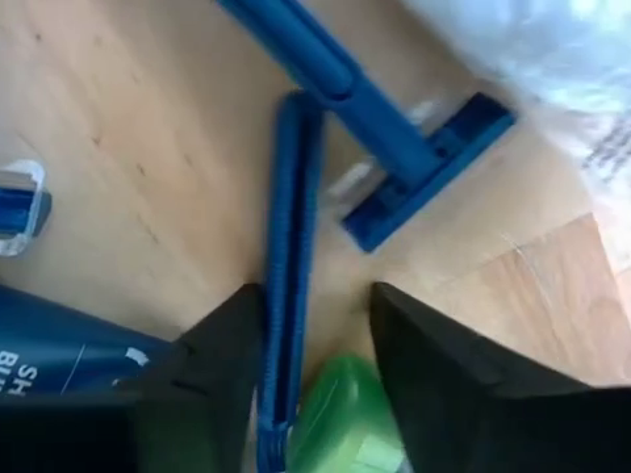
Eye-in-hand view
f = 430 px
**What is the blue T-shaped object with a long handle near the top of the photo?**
It is a razor.

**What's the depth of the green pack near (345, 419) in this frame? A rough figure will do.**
102 mm

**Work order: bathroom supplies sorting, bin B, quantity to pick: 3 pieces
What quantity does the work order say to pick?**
The work order says to pick 3 pieces.

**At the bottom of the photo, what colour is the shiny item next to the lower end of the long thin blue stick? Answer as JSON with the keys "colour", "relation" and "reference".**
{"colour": "green", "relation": "next to", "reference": "long thin blue stick"}

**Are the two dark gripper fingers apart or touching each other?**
The two gripper fingers are apart.

